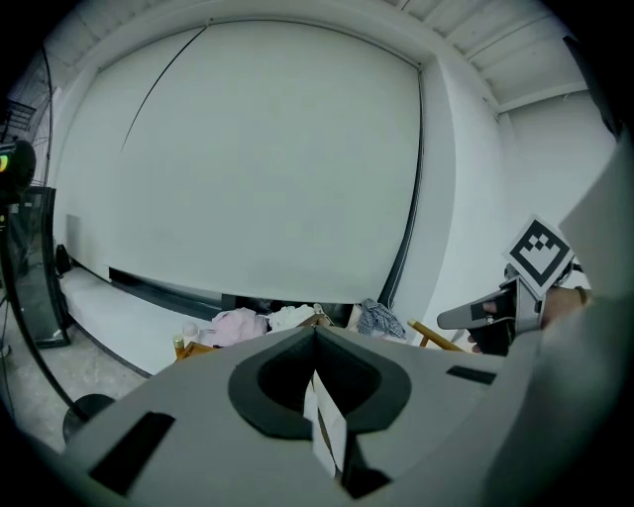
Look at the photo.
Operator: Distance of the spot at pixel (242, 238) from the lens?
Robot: approx. 60.3 cm
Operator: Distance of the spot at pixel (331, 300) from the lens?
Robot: approx. 79.2 cm
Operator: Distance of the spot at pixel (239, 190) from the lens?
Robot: approx. 55.9 cm
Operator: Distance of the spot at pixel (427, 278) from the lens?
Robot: approx. 63.5 cm
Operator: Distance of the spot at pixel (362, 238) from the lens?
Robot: approx. 74.5 cm
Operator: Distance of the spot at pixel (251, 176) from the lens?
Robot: approx. 55.8 cm
